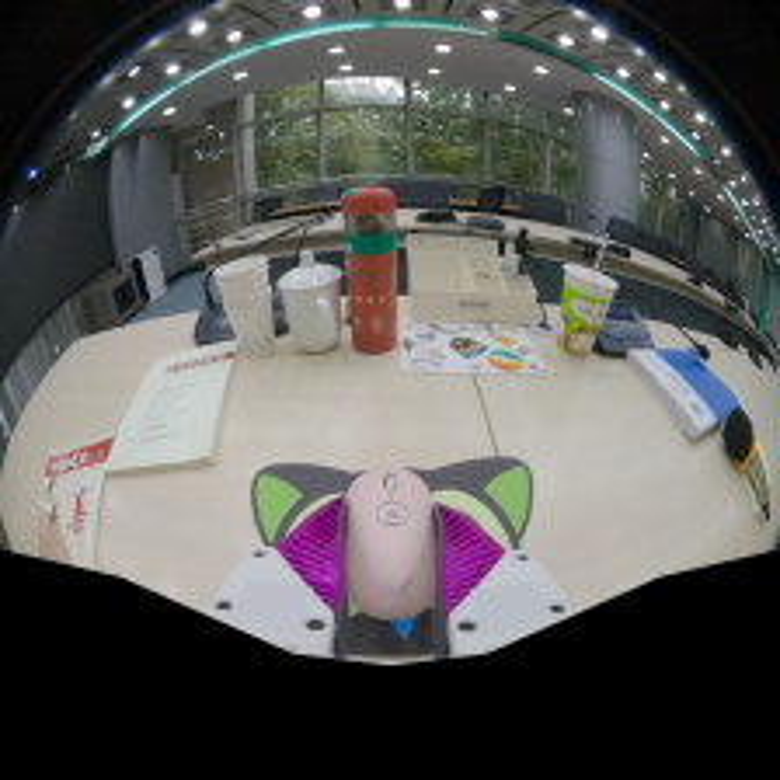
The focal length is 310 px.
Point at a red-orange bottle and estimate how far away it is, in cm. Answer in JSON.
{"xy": [370, 273], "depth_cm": 34.9}
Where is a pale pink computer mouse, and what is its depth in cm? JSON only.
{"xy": [388, 534], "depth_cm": 12.7}
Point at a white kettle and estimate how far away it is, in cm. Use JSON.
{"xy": [311, 304], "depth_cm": 36.7}
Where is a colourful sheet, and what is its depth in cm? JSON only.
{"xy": [471, 349], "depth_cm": 42.7}
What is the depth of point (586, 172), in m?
2.470
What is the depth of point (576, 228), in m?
3.125
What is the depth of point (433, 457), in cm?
28.0
